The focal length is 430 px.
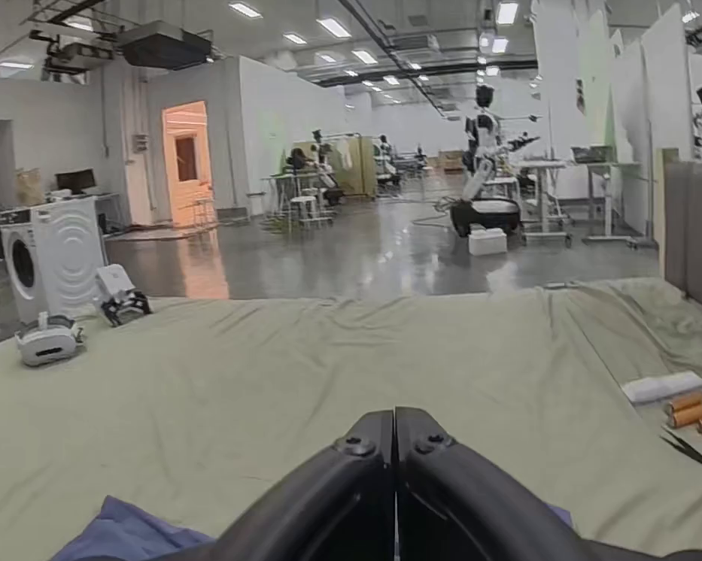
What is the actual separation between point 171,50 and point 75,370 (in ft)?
23.89

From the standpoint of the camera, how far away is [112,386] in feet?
2.77

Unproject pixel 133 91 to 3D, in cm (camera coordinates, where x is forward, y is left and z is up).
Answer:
(704.3, 428.1, 345.5)

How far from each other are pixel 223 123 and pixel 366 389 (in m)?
7.38

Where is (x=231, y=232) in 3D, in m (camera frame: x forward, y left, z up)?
(6.347, 1.827, 0.694)

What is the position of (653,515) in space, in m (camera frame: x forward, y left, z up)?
(0.365, -0.333, -0.287)

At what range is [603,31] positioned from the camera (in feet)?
9.98

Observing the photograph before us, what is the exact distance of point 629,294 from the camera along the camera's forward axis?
96.7 cm

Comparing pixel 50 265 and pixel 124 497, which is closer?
pixel 124 497

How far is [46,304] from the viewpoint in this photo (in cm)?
245.2

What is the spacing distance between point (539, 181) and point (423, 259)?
1.62m

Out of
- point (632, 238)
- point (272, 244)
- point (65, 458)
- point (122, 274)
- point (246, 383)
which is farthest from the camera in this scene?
point (272, 244)

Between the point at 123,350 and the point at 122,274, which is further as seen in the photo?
the point at 122,274

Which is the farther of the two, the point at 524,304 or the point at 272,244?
the point at 272,244

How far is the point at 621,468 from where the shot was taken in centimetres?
45.3

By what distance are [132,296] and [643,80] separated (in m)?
3.79

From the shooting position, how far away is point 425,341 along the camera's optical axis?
0.94 meters

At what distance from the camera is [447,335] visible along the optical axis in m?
0.95

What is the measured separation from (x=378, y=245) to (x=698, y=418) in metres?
4.08

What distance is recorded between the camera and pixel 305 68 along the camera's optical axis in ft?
24.75

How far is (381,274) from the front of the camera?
347.4 centimetres

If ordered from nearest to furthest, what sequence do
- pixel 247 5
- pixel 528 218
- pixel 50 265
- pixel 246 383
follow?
pixel 246 383 < pixel 50 265 < pixel 528 218 < pixel 247 5

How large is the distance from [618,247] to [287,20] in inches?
280.40
